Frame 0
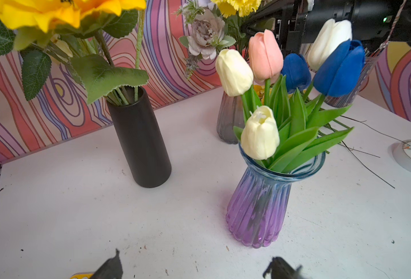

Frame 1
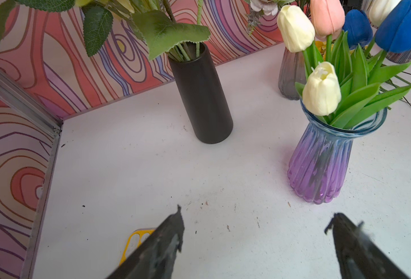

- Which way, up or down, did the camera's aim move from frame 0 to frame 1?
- Down
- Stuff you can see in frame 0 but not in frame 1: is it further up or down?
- Up
